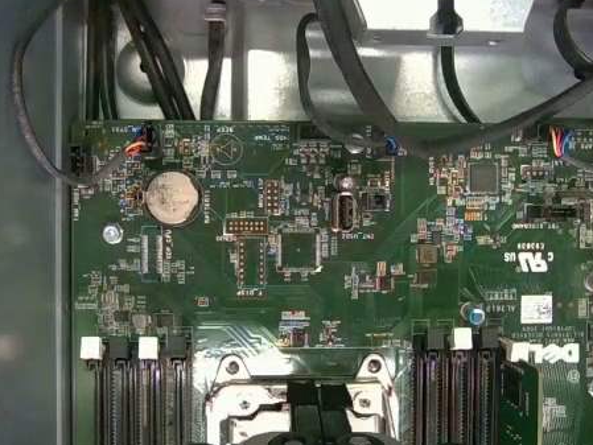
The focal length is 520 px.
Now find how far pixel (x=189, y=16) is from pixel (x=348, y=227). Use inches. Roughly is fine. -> ~4 in
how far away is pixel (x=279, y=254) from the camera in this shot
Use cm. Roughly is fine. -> About 21 cm from the camera.
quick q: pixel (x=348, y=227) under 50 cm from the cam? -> Yes.
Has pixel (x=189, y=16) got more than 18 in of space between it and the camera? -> No.
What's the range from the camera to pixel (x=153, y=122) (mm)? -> I'd estimate 204 mm.
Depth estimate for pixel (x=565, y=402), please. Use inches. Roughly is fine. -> Its depth is about 9 in.
